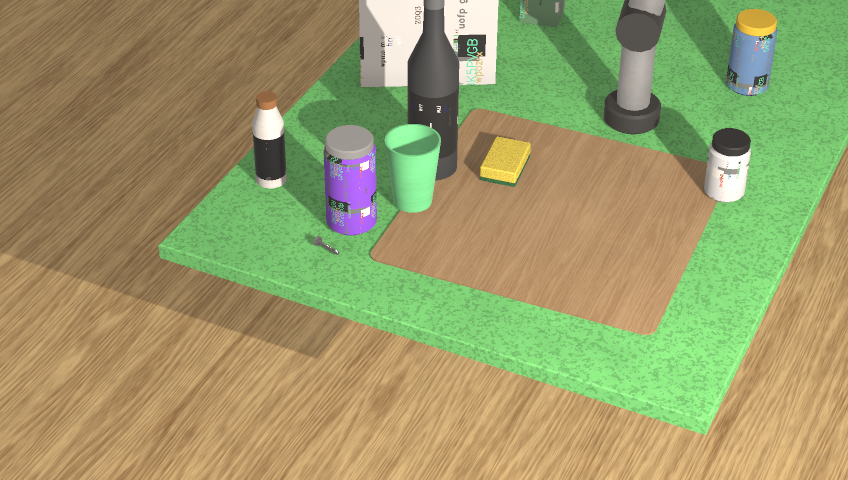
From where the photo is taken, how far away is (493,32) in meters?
2.71

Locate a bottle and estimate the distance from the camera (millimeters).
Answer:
(269, 142), 2494 millimeters

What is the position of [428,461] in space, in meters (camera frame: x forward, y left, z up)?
(3.361, -0.009, -0.440)

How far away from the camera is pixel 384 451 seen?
11.096 ft

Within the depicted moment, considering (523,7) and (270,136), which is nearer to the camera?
(270,136)

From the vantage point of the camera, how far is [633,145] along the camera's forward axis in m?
2.63

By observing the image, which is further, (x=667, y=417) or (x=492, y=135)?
(x=492, y=135)

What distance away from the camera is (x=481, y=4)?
2.68 m

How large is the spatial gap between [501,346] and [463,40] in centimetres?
64.3

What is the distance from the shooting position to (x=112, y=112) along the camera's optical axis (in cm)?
431.4

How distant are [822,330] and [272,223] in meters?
1.63

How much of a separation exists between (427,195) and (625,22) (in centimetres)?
40.2

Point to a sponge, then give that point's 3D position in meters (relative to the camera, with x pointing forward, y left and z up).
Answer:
(505, 161), at (2.555, -0.123, 0.119)

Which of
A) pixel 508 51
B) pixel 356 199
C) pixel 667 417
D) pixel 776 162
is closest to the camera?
pixel 667 417

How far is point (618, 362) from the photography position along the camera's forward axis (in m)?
2.25

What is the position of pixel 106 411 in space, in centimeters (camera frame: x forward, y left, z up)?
(346.7, 65.1, -35.1)

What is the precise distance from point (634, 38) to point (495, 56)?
0.887 feet

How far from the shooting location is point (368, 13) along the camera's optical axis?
8.779ft

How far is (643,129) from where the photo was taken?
265.5cm
